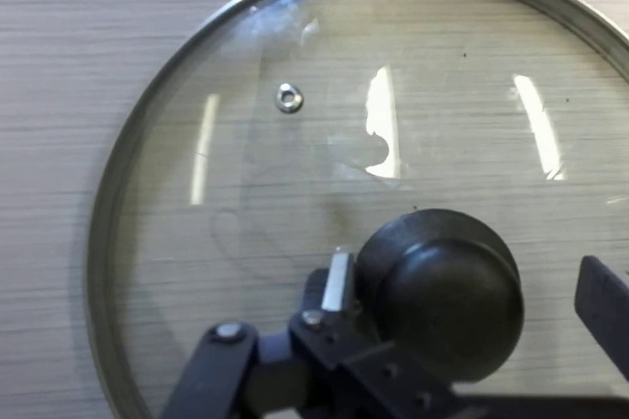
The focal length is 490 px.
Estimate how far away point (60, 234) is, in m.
0.19
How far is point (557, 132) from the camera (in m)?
0.20
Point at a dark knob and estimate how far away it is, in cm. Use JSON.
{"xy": [456, 296], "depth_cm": 15.4}
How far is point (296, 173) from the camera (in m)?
0.20
